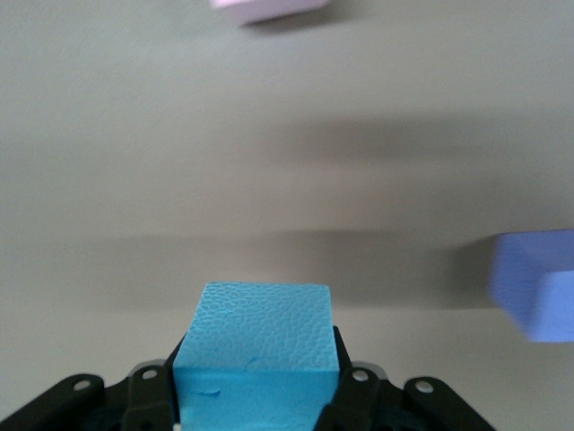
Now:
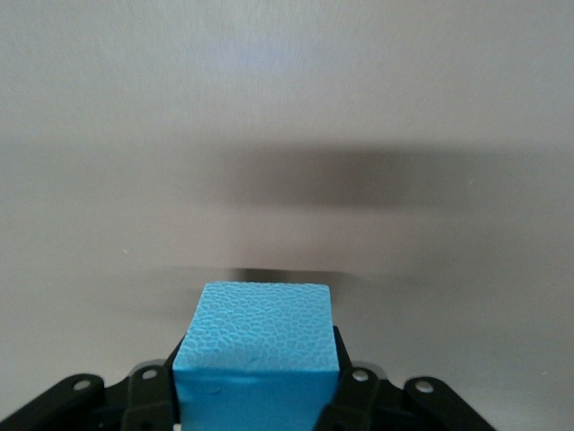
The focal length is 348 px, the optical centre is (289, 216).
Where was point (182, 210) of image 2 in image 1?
[94, 253]
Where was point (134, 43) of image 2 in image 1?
[47, 159]
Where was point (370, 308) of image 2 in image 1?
hidden
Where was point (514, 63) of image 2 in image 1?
[272, 159]
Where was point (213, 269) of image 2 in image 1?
[121, 287]
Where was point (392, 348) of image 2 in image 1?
hidden
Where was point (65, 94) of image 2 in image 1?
[10, 189]
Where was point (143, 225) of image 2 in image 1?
[72, 263]
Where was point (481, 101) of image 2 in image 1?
[258, 180]
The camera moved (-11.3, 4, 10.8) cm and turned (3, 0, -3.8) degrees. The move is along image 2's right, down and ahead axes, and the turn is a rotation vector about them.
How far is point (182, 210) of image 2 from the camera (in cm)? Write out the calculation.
In image 1: (94, 253)
Lens distortion: small
With the camera's turn undone = (94, 253) rotated by (-3, 0, 3.8) degrees = (90, 258)
Shift in x = 90 - 182 = -92 px
Pixels from centre = 90 - 289 = -199 px
Depth = (focal length * move right - pixels from centre * move ahead) / shift = (348 * (-11.3) - (-199) * 10.8) / (-92) = (-3932.4 - (-2149.2)) / (-92) = -1783.2 / (-92) = 19.4 cm
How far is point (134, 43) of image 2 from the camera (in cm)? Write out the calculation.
In image 1: (47, 159)
Lens distortion: small
With the camera's turn undone = (47, 159) rotated by (-3, 0, 3.8) degrees = (53, 162)
Shift in y = 162 - 43 = 119 px
Pixels from centre = 162 - 216 = -54 px
Depth = (focal length * move down - pixels from centre * move ahead) / shift = (348 * 4 - (-54) * 10.8) / 119 = (1392 - (-583.2)) / 119 = 1975.2 / 119 = 16.6 cm
